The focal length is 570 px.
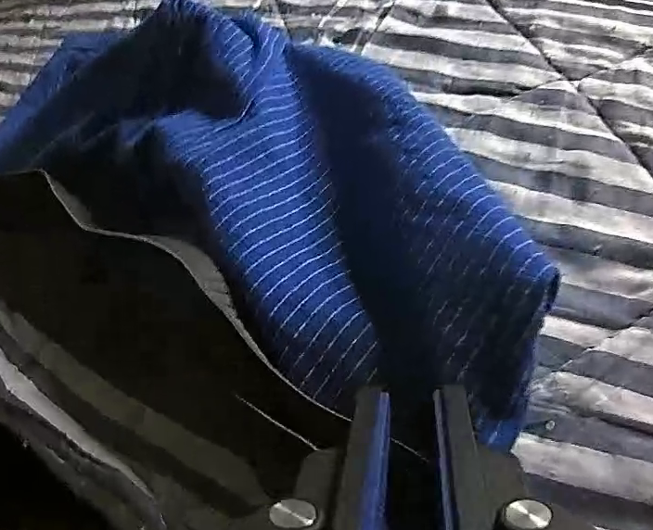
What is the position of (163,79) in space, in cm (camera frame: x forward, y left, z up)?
(24.2, 7.6, 8.3)

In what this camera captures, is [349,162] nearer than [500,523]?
No

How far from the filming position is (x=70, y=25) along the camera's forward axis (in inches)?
16.85

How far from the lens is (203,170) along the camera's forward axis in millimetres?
187

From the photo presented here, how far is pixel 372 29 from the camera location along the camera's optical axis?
275mm

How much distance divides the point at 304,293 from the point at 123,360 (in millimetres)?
94

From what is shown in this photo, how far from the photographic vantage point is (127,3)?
40.4 centimetres

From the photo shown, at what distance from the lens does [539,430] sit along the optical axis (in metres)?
0.156

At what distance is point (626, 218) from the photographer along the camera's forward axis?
0.589 feet

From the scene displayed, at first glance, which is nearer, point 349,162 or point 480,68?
point 349,162

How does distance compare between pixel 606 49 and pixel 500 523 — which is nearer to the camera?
pixel 500 523

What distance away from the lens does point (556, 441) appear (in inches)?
5.98

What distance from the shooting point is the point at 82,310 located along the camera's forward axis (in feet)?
0.771

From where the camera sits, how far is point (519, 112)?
0.218 metres

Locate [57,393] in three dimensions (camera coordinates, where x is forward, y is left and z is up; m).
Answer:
(0.213, 0.112, -0.052)

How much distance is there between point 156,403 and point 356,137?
118mm

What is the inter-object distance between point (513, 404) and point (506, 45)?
174mm

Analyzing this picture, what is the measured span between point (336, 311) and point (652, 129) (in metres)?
0.144

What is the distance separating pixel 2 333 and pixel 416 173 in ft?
0.721

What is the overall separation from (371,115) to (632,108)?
0.110m

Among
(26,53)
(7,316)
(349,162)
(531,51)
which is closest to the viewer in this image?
(349,162)

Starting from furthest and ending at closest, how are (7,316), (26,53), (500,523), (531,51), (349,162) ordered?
(26,53) → (7,316) → (531,51) → (349,162) → (500,523)

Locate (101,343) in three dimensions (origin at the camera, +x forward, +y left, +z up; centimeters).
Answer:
(22.3, 9.4, -3.2)
